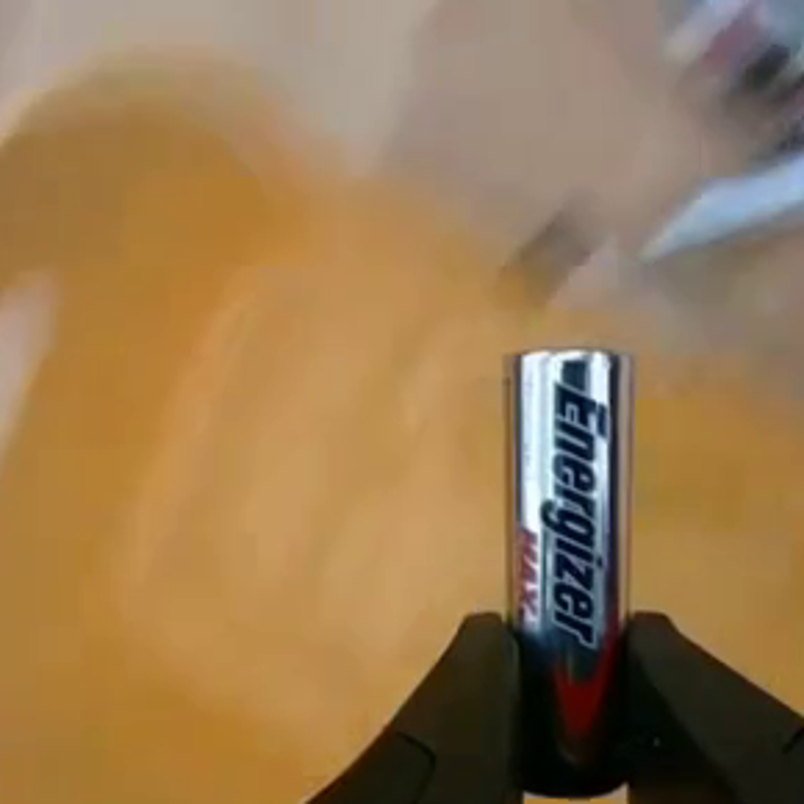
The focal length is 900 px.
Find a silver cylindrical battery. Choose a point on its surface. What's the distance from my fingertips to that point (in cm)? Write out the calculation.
Where the fingertips would meet: pixel (570, 665), depth ≈ 11.0 cm
Silver cylindrical battery: pixel (564, 566), depth ≈ 8.8 cm
Forward = object depth - fingertip depth = 8.8 - 11.0 = -2.2 cm
Right of the fingertips ≈ -0.3 cm
Down from the fingertips ≈ -1.3 cm
Total distance = √(forward² + right² + down²) = √((-2.2)² + (-0.3)² + (-1.3)²) = 2.6 cm
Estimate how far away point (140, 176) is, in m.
0.211
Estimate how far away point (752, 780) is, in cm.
6.7
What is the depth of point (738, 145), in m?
0.190
